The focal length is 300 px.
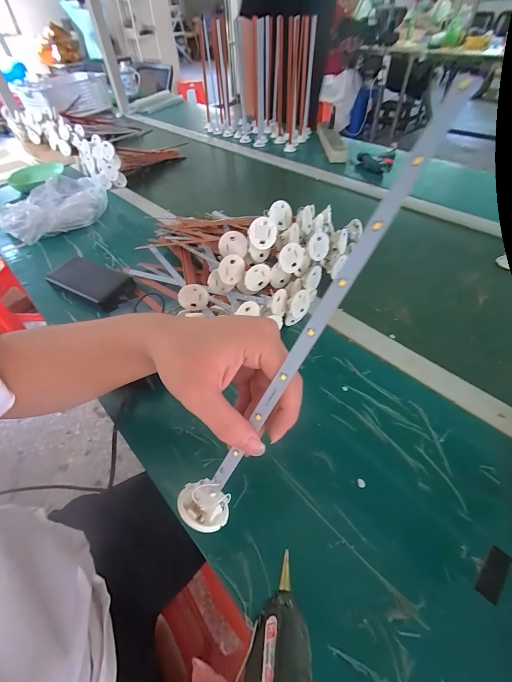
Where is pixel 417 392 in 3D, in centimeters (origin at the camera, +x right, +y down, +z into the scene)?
(19.5, 6.2, 36.1)

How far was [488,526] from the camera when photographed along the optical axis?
26.6 cm

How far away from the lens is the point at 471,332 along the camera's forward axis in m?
0.44

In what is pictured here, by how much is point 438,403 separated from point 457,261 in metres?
0.33

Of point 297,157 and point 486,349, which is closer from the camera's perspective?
point 486,349

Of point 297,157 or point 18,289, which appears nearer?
point 297,157

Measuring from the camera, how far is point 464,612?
9.08 inches

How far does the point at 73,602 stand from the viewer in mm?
256

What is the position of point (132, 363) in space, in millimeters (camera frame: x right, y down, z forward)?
(-102, 19, 247)

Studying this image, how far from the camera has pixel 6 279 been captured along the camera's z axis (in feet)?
3.76

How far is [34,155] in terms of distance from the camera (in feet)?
3.58

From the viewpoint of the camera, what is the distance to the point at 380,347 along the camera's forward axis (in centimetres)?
41.1

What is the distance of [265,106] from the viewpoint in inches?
46.10

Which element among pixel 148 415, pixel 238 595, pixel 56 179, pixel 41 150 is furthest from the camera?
pixel 41 150

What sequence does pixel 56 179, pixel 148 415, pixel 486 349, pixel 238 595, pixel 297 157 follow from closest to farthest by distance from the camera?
pixel 238 595, pixel 148 415, pixel 486 349, pixel 56 179, pixel 297 157

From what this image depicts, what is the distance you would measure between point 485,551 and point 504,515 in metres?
0.04

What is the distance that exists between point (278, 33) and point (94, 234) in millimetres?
866

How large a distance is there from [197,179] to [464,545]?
1134 millimetres

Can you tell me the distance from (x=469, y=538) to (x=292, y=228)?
0.38 m

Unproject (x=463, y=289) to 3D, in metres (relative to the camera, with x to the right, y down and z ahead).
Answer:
(0.347, -0.086, 0.500)

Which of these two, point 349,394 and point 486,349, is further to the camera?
point 486,349

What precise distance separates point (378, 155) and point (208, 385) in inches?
38.24

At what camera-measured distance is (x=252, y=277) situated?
389 millimetres
